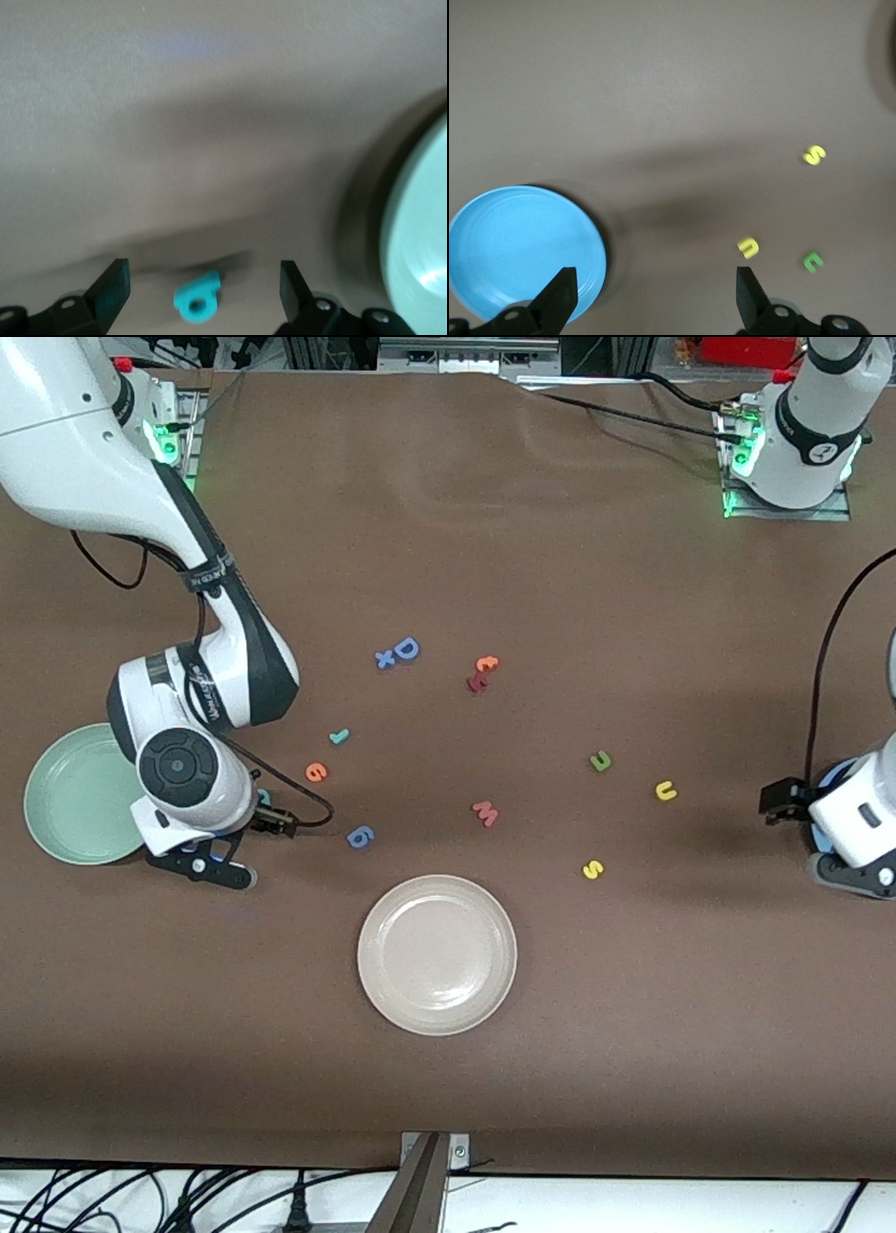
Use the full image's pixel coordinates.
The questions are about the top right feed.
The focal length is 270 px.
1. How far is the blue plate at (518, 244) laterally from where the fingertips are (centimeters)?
19.4 centimetres to the left
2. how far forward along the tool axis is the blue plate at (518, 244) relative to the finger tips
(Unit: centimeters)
~18.3 centimetres
